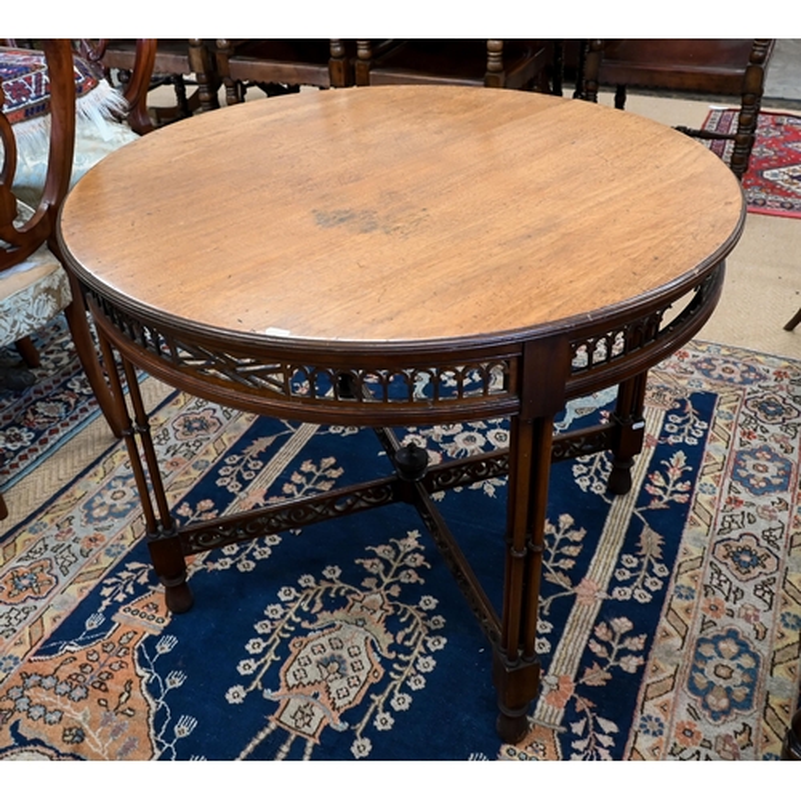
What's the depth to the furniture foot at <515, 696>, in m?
1.91

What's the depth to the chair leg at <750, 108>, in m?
3.57

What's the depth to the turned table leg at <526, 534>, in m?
1.76

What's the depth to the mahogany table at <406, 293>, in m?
1.61

